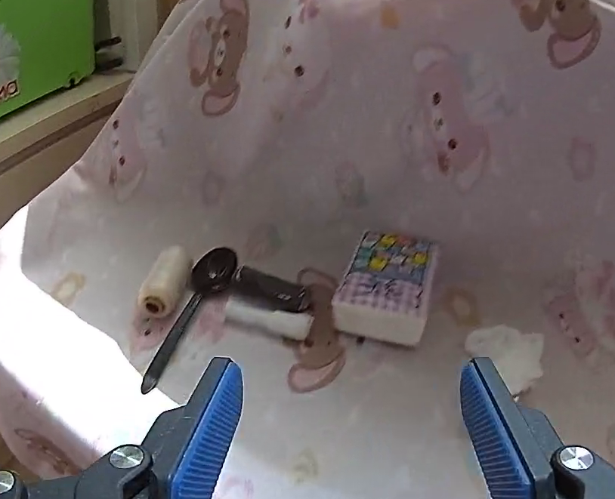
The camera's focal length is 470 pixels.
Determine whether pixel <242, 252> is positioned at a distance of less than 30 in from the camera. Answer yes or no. yes
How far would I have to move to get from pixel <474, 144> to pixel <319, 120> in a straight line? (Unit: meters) 0.106 m
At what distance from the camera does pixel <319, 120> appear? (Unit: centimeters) 30.6 cm
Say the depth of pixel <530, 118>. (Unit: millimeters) 235 mm
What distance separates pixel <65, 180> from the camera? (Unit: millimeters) 342 mm
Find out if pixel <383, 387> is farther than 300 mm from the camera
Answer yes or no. no
